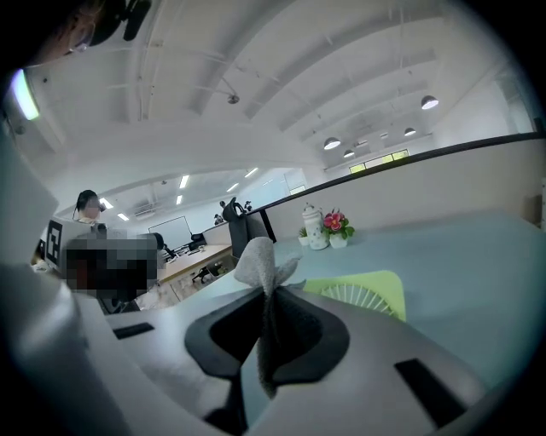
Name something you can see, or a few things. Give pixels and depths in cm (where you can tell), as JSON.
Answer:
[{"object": "fan", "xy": [363, 294]}, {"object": "cloth", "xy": [263, 272], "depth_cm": 10.0}]

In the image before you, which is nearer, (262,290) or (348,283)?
(262,290)

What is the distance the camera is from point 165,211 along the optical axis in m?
4.419

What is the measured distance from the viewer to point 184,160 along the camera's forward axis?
2061mm

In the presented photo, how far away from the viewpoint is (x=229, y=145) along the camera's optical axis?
9.135 feet

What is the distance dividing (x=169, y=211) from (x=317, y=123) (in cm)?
674.3

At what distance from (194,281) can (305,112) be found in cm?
542.8

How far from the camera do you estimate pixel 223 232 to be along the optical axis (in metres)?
1.463

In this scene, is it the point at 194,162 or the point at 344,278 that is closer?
the point at 344,278

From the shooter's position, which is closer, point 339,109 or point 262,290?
point 262,290

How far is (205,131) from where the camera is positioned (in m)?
2.390

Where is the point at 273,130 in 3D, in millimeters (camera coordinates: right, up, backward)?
(-15, 3025, -3762)

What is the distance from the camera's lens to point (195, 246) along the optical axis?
208.9 centimetres

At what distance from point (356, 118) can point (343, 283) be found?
245.56 inches

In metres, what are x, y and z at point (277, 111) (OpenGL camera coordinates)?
(0.108, 3.111, -2.999)

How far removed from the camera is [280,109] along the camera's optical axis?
291.8cm

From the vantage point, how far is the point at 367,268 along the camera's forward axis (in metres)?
0.291

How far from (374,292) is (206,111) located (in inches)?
140.42
